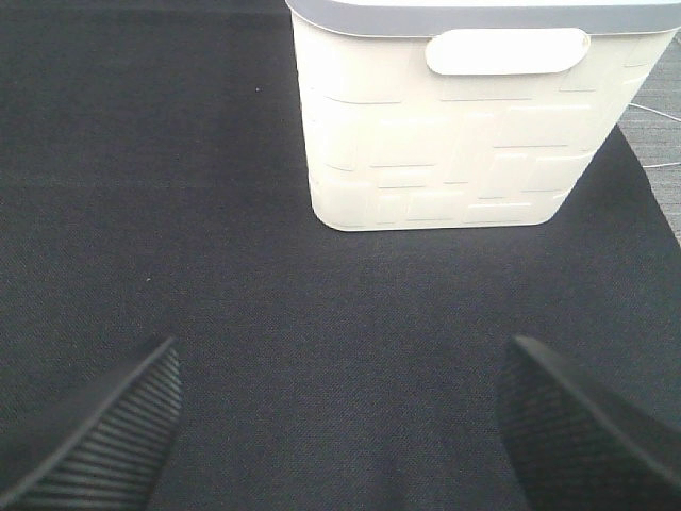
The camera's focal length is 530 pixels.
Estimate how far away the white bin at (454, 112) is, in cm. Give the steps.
Real size: about 19.3 cm
Edge pixels: (302, 115), (619, 115)
Size in pixels = 619 - 302 = 317 px
Depth = focal length * real size / size in pixels = 530 * 19.3 / 317 = 32.3 cm
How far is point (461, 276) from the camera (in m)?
0.393
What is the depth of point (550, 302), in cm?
38.3
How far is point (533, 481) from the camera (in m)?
0.098
